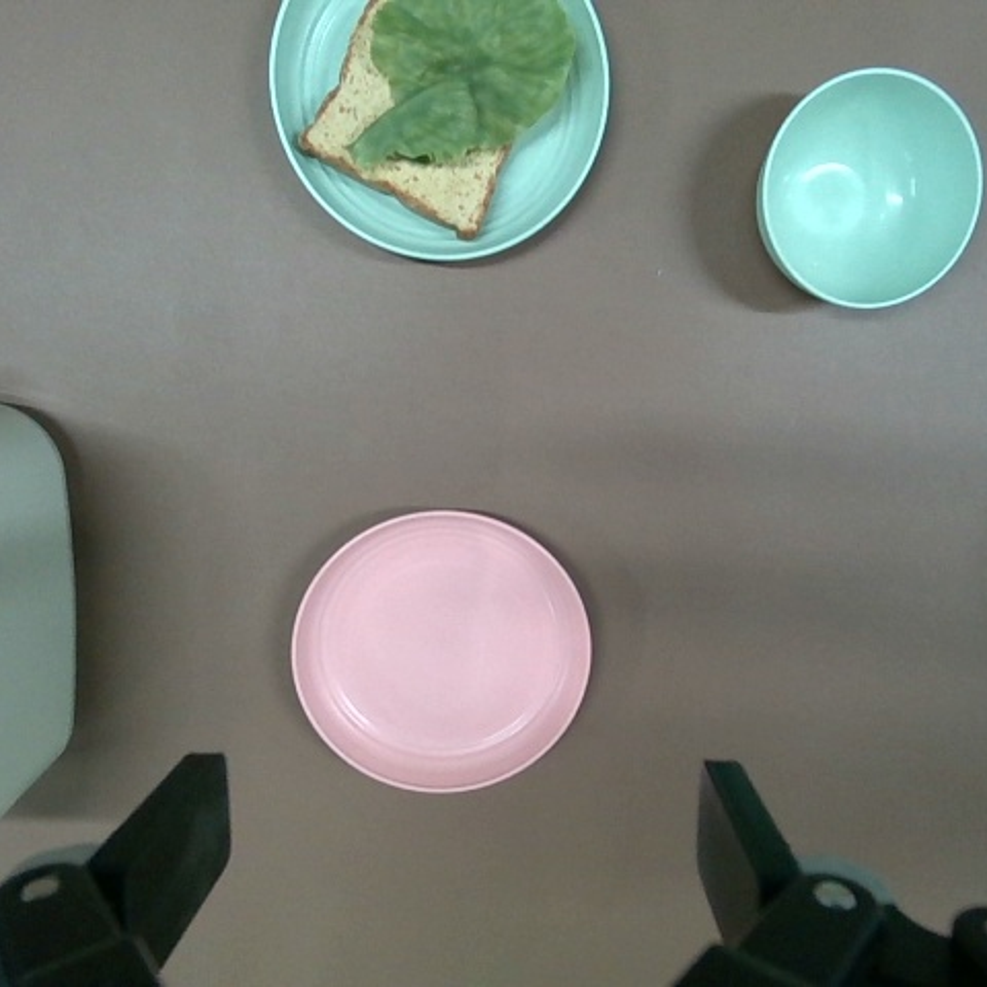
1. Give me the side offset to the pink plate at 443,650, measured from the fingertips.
41 mm left
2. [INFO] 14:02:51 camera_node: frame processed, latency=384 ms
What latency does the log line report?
384 ms
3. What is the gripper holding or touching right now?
The gripper isn't holding or touching anything.
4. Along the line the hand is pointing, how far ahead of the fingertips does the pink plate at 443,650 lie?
roughly 384 mm
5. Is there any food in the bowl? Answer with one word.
No
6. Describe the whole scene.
A plain grey-brown surface holds a pink plate, a mint-green bowl, and a mint-green plate with a slice of bread and a green leaf that looks like lettuce. Part of a pale grey-green object with rounded corners shows at the left edge. Two dark gripper fingers reach in from the bottom corners.
